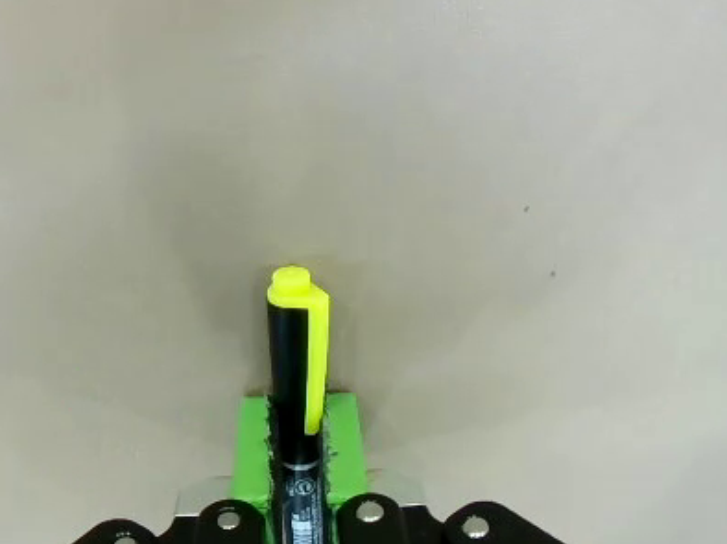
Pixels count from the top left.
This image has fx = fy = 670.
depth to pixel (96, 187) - 13.1 centimeters
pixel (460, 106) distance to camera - 13.3 centimeters
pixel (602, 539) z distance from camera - 19.3 centimeters
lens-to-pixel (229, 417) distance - 15.8 centimeters
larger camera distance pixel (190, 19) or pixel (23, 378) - pixel (23, 378)
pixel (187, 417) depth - 15.7 centimeters
